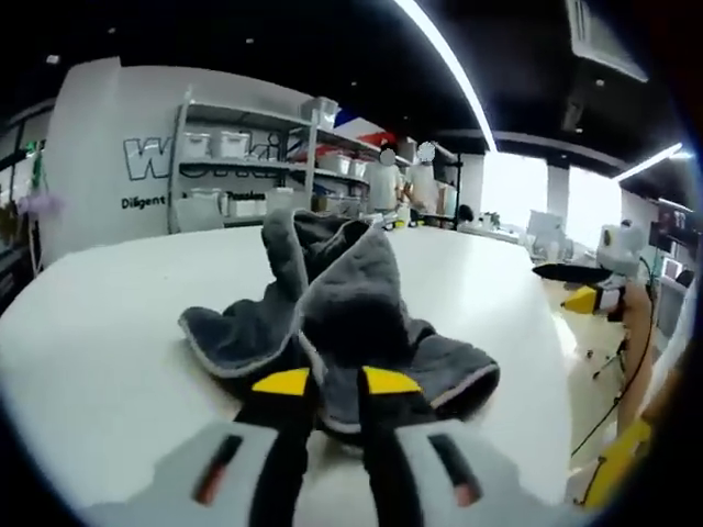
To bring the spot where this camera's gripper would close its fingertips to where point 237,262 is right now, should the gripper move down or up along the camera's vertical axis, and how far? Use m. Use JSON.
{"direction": "up", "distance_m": 0.051}

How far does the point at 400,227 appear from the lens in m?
1.368

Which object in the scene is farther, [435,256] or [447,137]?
[447,137]

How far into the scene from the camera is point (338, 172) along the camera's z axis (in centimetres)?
295.1

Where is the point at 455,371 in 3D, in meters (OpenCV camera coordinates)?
(0.078, 0.077, 0.138)

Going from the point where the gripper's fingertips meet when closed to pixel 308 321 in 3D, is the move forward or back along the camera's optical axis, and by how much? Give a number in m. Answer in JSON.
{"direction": "forward", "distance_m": 0.028}

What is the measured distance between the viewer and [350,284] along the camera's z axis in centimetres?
16.9

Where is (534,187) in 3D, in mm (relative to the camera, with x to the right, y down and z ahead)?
(4724, -1905, 4088)

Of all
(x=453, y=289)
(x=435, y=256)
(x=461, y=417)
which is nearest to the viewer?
(x=461, y=417)

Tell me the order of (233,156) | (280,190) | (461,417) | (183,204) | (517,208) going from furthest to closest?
(517,208), (280,190), (233,156), (183,204), (461,417)

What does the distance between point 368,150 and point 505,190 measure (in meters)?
3.878

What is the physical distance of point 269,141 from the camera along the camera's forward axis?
2.626 m

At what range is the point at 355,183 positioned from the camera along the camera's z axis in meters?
4.023

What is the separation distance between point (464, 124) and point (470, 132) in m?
0.439

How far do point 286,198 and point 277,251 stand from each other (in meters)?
2.007

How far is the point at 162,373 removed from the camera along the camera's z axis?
13.9cm

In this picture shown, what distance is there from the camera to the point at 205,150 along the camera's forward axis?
1.666 metres

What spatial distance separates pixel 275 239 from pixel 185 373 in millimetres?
160

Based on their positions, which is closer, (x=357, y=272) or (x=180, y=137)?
(x=357, y=272)

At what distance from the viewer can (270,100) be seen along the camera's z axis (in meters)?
2.443

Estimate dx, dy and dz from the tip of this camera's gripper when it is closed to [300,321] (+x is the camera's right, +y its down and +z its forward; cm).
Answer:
(-2.8, -1.2, 2.4)

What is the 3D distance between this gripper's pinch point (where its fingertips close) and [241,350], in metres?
0.097

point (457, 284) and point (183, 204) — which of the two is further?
point (183, 204)

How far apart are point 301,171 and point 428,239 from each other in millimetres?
2511

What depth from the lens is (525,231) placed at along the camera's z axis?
172.04 inches

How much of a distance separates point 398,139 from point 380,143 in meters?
0.784

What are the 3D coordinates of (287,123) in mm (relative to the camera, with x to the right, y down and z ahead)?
(-687, -1643, 2294)
